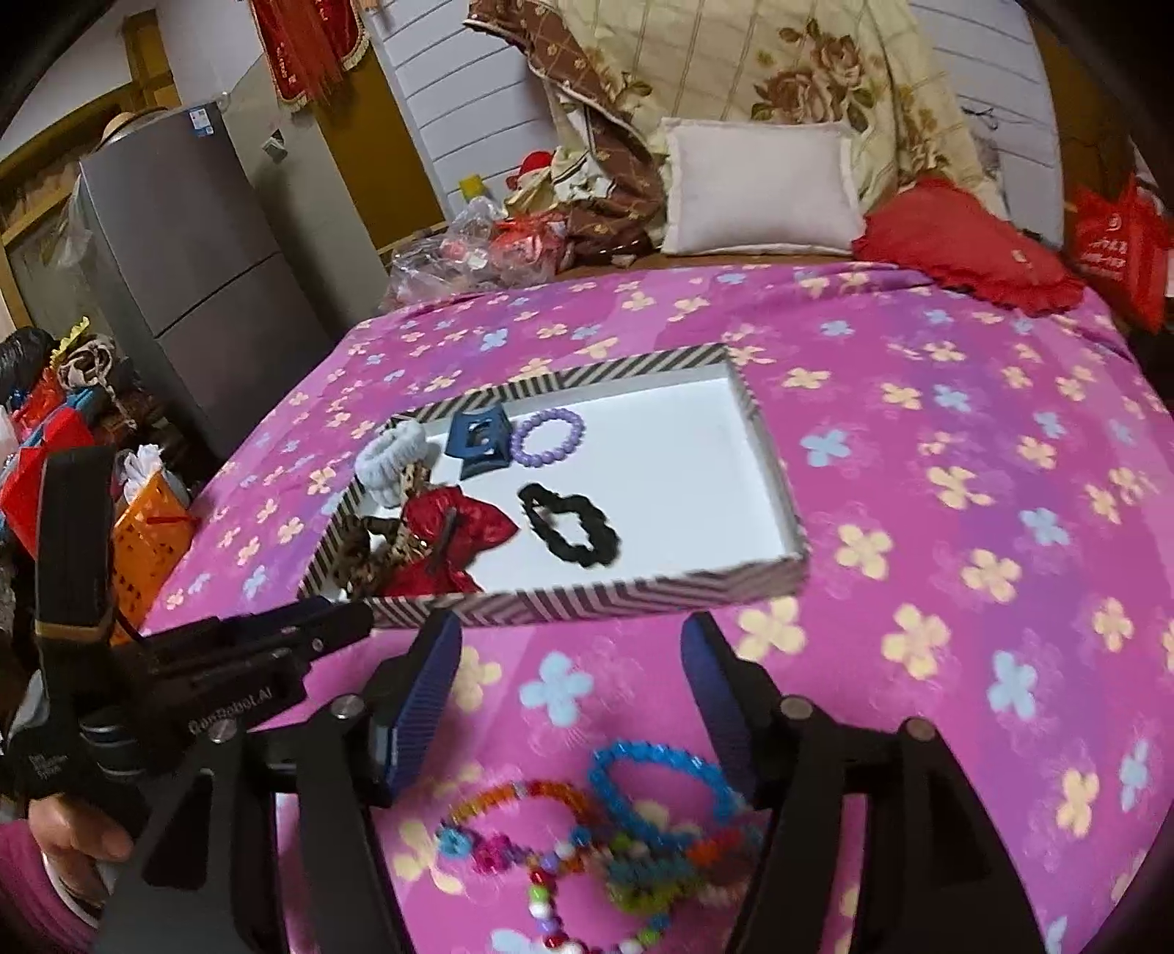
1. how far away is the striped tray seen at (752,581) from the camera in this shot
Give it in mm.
207 mm
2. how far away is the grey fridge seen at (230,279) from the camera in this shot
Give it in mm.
965 mm
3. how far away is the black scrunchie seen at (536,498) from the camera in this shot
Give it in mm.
299 mm
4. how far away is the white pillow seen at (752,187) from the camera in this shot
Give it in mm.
648 mm
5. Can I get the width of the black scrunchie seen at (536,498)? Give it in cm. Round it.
4 cm
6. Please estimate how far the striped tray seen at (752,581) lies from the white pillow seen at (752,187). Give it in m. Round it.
0.82 m
